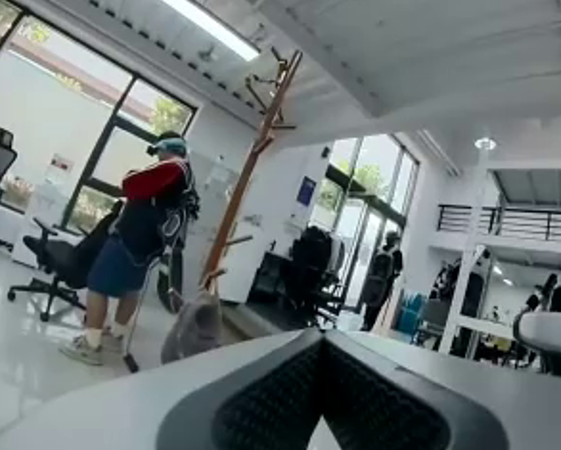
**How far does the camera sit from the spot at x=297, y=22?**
approximately 2.1 m

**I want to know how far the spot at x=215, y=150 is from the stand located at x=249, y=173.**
approximately 3.3 m

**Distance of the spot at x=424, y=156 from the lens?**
approximately 6.6 m

